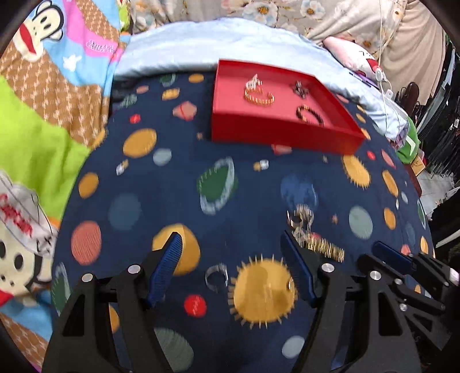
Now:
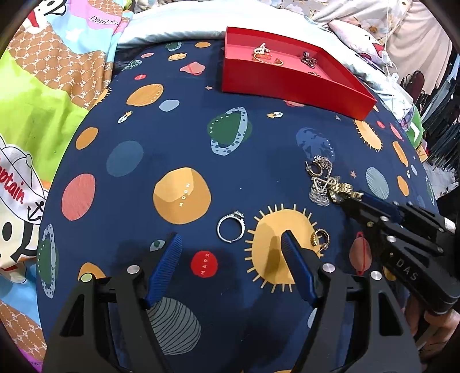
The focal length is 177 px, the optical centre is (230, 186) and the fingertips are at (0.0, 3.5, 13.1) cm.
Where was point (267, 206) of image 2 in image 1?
[248, 256]
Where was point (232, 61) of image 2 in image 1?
[219, 116]
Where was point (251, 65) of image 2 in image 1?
[239, 118]
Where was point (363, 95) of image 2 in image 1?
[352, 134]
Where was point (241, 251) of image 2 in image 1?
[225, 296]
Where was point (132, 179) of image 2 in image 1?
[132, 233]
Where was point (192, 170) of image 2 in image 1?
[184, 226]
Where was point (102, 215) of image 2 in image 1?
[109, 263]
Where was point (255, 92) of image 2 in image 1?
[243, 141]
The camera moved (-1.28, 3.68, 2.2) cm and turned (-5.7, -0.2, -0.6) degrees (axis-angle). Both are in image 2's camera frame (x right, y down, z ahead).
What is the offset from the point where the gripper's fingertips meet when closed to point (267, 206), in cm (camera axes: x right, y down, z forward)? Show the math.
Same point in image 1: (248, 256)
Lens distortion: too large to triangulate
Depth: about 14.0 cm
Right of the camera = (x - centre x) * depth / focal length = (267 - 230) * 14.0 / 177 = 2.9 cm
Down from the camera = (y - centre y) * depth / focal length = (206 - 186) * 14.0 / 177 = 1.6 cm
Offset = (right, down, depth) - fingertips = (2.9, 1.6, 14.0) - (0.0, 3.5, 13.1) = (2.9, -1.9, 0.9) cm
If I closed now, would that point be between the fingertips? maybe
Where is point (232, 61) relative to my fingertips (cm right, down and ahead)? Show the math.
Same point in image 1: (219, 116)
Lens distortion: too large to triangulate
Depth: about 16.1 cm
Right of the camera: about 0.3 cm
Down from the camera: about -14.0 cm
Offset = (right, down, depth) - fingertips = (0.3, -14.0, 16.1) - (0.0, 3.5, 13.1) = (0.3, -17.5, 3.0) cm
If I closed now, would that point be between the fingertips? no
